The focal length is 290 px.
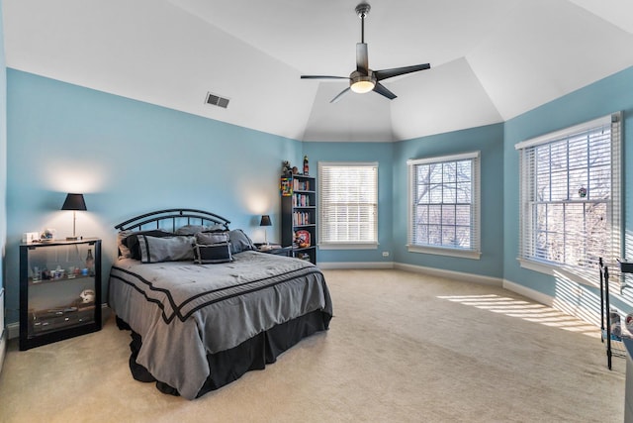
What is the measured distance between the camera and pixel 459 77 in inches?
179

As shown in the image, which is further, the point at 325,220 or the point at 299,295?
the point at 325,220

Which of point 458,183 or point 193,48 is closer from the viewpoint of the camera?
point 193,48

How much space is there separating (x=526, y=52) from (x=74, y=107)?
17.5ft

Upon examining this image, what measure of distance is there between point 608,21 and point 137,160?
17.4 ft

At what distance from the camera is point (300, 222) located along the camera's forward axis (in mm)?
5754

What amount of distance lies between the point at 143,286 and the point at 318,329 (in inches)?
68.9

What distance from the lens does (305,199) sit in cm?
588

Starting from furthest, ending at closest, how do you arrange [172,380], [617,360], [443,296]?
[443,296]
[617,360]
[172,380]

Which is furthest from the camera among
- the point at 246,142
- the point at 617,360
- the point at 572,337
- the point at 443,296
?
the point at 246,142

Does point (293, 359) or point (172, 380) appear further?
point (293, 359)

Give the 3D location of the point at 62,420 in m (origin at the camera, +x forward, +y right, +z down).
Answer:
(1.81, -1.57, 1.29)

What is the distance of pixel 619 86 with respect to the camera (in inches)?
120

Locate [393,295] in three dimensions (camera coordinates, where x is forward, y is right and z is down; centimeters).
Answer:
(438, 114, 126)

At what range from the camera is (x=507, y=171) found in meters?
4.71

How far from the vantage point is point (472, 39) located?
375 centimetres

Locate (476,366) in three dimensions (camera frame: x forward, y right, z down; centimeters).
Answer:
(246, 134, 129)

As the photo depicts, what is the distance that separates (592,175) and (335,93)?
3.88 metres

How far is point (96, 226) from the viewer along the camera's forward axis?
3471 millimetres

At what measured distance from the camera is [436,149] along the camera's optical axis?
221 inches

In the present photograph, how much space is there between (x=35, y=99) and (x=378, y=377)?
4.30 metres

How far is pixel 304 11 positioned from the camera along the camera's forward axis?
10.3 feet

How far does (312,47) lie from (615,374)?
449cm
